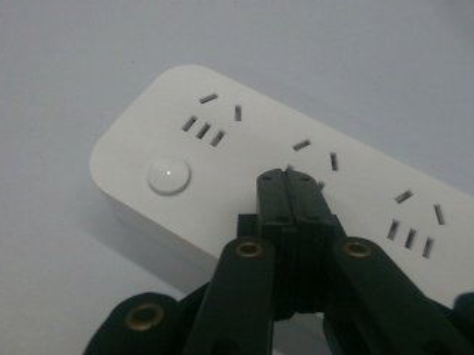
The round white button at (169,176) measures 0.6 in across.
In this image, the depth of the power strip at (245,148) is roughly 4.8 in.
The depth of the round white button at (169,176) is 4.4 in.
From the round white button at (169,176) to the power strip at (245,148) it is 1.2 in.
